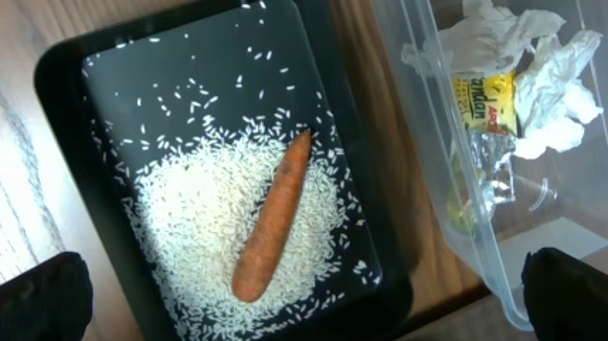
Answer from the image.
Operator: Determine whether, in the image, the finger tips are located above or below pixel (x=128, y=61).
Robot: below
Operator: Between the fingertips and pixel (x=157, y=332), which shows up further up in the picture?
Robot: the fingertips
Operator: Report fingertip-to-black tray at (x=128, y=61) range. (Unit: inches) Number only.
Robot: 10.4
